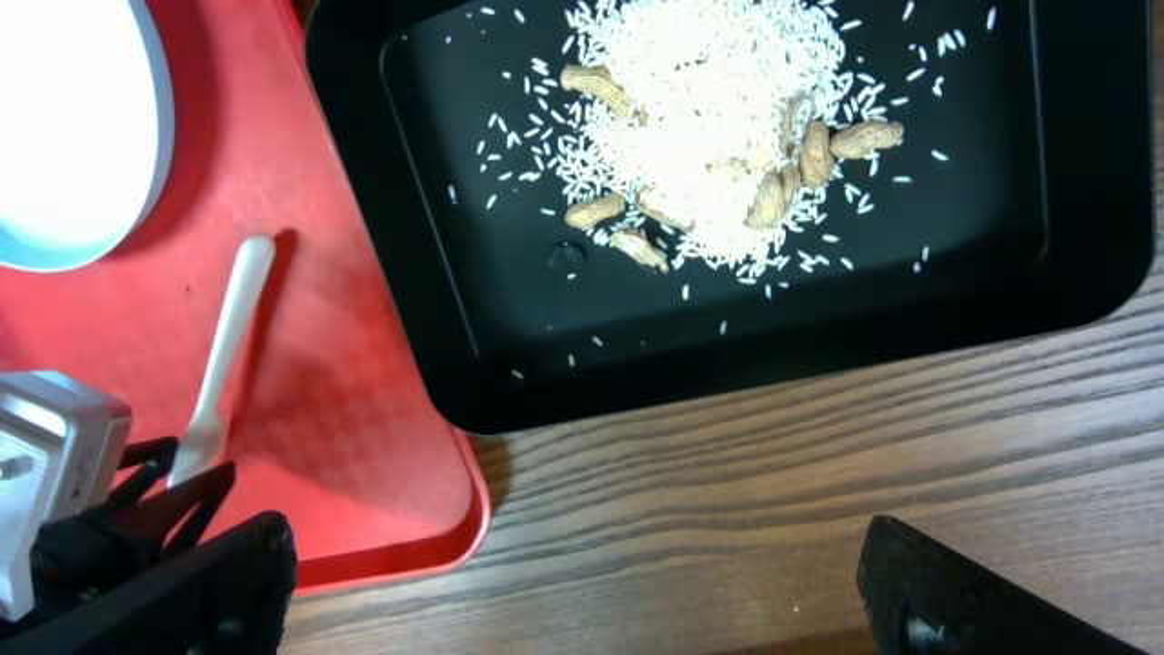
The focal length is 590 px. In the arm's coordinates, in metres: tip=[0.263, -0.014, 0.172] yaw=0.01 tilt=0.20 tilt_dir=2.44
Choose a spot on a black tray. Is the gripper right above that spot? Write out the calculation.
Black tray: pixel (1028, 211)
Spot straight below the gripper: (641, 287)
Error right in the image ≈ 0.150 m
Error up in the image ≈ 0.037 m
Image right, in the arm's axes = (cos(yaw), sin(yaw)) = (cos(0.01), sin(0.01)) = (1.000, 0.010)
Image up, in the arm's axes = (-sin(yaw), cos(yaw)) = (-0.010, 1.000)
Move = error right · image right + error up · image up = 0.150 · (1.000, 0.010) + 0.037 · (-0.010, 1.000) = (0.150, 0.038) m
Target = tip + move = (0.263, -0.014) + (0.150, 0.038) = (0.413, 0.024) m
Distance to move = √(0.150² + 0.038²) = 0.155 m
Lined up (within 0.02 m)? 0.155 ≥ 0.02, so no
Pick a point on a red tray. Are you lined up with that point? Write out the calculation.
Red tray: pixel (353, 461)
Spot straight below the gripper: (641, 287)
Error right in the image ≈ -0.153 m
Error up in the image ≈ -0.105 m
Image right, in the arm's axes = (cos(yaw), sin(yaw)) = (cos(0.01), sin(0.01)) = (1.000, 0.010)
Image up, in the arm's axes = (-sin(yaw), cos(yaw)) = (-0.010, 1.000)
Move = error right · image right + error up · image up = -0.153 · (1.000, 0.010) + (-0.105) · (-0.010, 1.000) = (-0.152, -0.107) m
Target = tip + move = (0.263, -0.014) + (-0.152, -0.107) = (0.111, -0.121) m
Distance to move = √((-0.152)² + (-0.107)²) = 0.186 m
Lined up (within 0.02 m)? 0.186 ≥ 0.02, so no
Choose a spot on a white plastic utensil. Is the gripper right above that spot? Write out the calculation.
White plastic utensil: pixel (204, 443)
Spot straight below the gripper: (641, 287)
Error right in the image ≈ -0.229 m
Error up in the image ≈ -0.092 m
Image right, in the arm's axes = (cos(yaw), sin(yaw)) = (cos(0.01), sin(0.01)) = (1.000, 0.010)
Image up, in the arm's axes = (-sin(yaw), cos(yaw)) = (-0.010, 1.000)
Move = error right · image right + error up · image up = -0.229 · (1.000, 0.010) + (-0.092) · (-0.010, 1.000) = (-0.228, -0.094) m
Target = tip + move = (0.263, -0.014) + (-0.228, -0.094) = (0.035, -0.108) m
Distance to move = √((-0.228)² + (-0.094)²) = 0.247 m
Lined up (within 0.02 m)? 0.247 ≥ 0.02, so no
